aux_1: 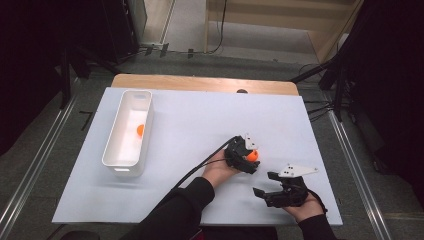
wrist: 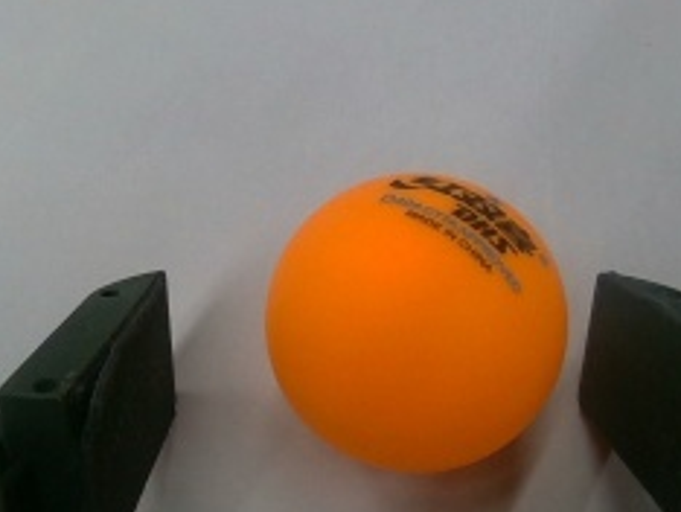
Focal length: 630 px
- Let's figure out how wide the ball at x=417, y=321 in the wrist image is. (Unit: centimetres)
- 3.7 cm
